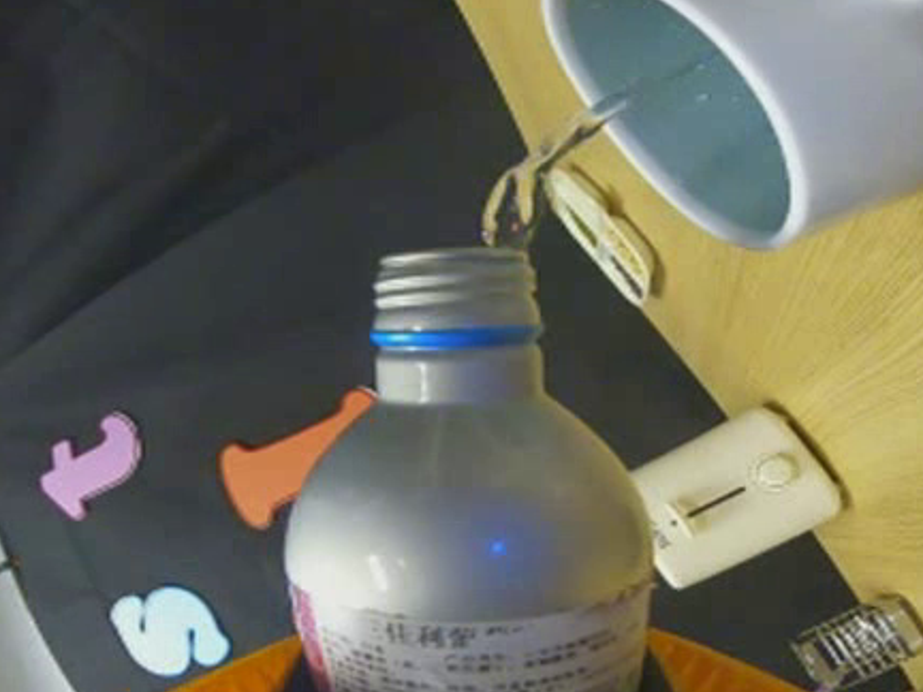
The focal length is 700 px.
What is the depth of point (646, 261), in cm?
63.4
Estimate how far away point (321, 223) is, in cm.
104.4
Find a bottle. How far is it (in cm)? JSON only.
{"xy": [471, 545], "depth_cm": 9.7}
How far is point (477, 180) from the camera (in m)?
0.989
